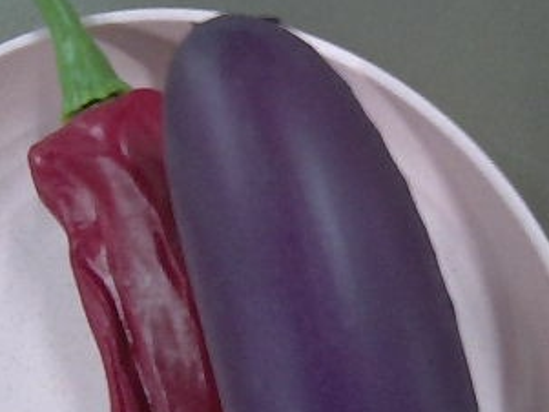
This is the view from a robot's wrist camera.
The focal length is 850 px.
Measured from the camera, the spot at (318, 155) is 4.8 in away.
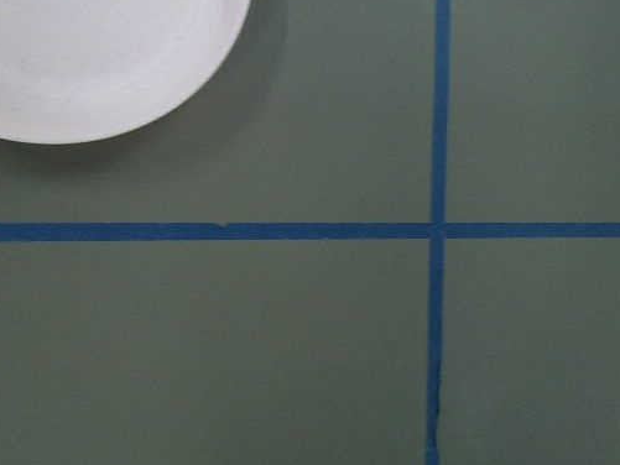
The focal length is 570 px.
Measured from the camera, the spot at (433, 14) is 14.1 in away.
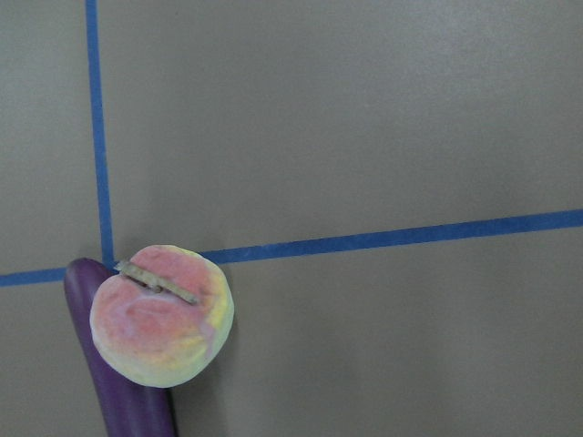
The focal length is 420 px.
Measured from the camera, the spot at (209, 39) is 12.3 in away.
